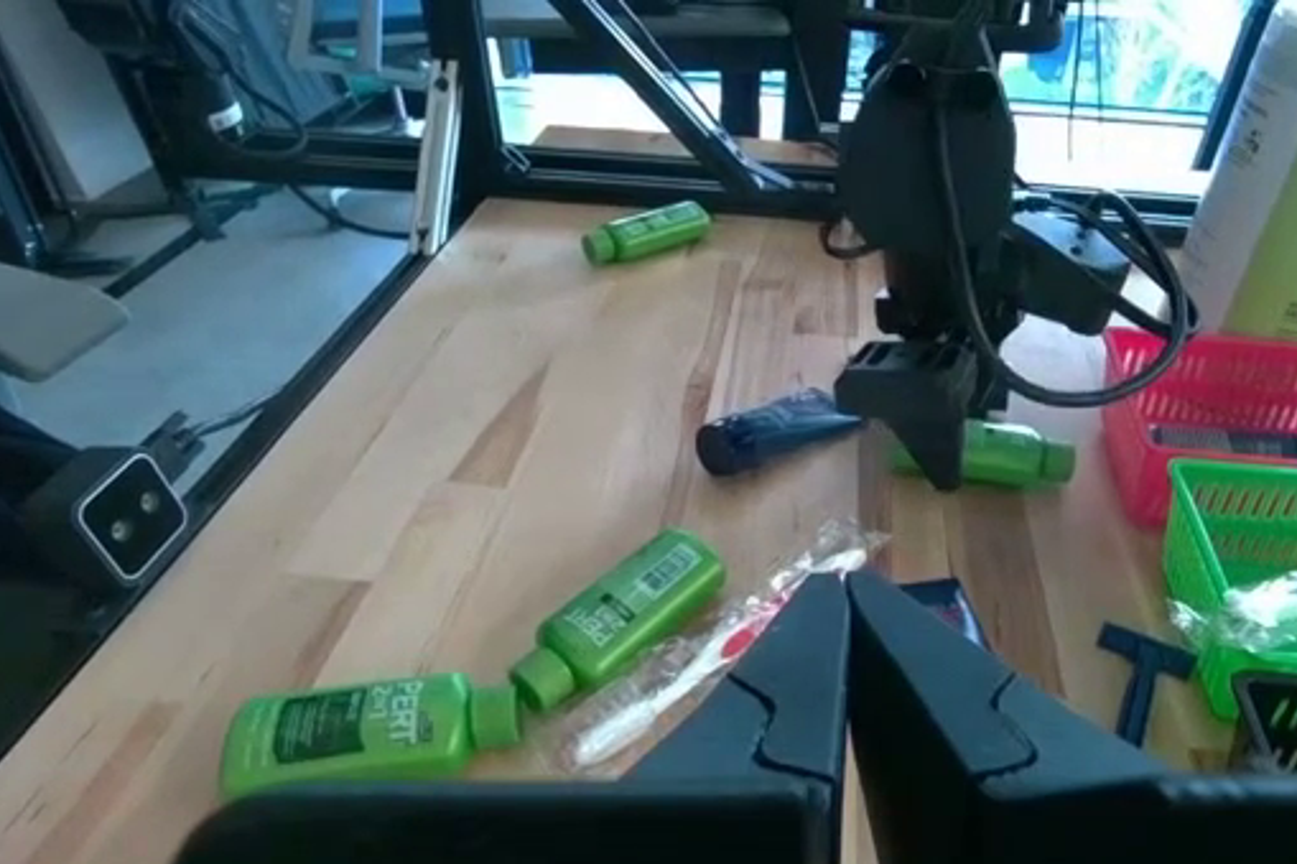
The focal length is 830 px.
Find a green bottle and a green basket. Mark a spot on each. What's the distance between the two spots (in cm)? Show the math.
Green bottle: at (638, 602), depth: about 33.9 cm
Green basket: at (1265, 521), depth: about 38.6 cm
Offset in the image plane: about 28.8 cm
Depth offset = 38.6 - 33.9 = 4.7 cm
Distance = sqrt(offset in the image plane^2 + depth offset^2) = sqrt(28.8^2 + 4.7^2) = 29.2 cm
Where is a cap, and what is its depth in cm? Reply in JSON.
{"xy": [541, 676], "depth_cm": 31.3}
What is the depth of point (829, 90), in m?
0.990
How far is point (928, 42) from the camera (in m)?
0.296
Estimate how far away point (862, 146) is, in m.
0.292
